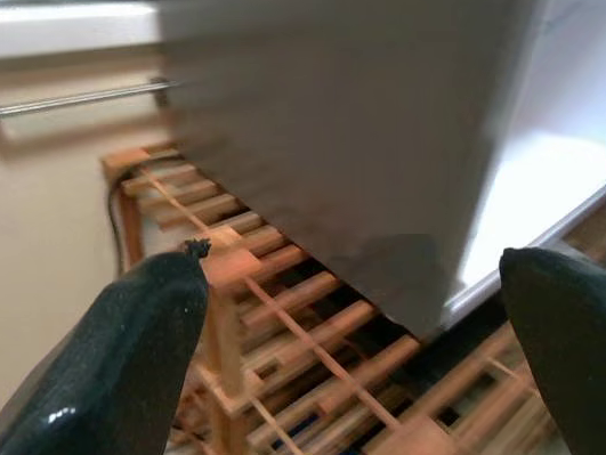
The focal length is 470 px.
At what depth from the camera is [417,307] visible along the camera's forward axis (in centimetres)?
34.8

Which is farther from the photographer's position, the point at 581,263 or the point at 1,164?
the point at 1,164

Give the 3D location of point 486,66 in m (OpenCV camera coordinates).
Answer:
(0.096, -0.084, 0.238)

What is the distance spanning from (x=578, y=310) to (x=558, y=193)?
0.457 metres

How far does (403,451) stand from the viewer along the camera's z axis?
0.278 m

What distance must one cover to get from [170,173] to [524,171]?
405 millimetres

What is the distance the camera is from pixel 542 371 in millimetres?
86

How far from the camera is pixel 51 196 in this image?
55.9 cm

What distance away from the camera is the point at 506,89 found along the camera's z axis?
0.245 metres

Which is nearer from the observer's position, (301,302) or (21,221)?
(301,302)

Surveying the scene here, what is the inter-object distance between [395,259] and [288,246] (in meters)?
0.130

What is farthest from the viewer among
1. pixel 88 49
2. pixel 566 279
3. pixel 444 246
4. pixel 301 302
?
pixel 88 49

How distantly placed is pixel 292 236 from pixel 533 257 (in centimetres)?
35.8

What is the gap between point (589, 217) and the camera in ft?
1.683

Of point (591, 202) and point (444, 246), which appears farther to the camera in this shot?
point (591, 202)

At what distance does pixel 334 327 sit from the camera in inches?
14.09

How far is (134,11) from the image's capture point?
505mm

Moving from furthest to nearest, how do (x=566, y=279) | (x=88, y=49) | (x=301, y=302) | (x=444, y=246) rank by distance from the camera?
(x=88, y=49)
(x=301, y=302)
(x=444, y=246)
(x=566, y=279)

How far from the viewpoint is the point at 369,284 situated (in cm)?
37.9

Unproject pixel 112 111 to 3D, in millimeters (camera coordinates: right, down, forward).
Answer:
(-226, -138, 553)

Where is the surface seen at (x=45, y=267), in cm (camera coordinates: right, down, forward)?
(-32.7, 5.1, 59.8)

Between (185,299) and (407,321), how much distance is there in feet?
0.981

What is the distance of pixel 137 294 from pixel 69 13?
50.8 centimetres
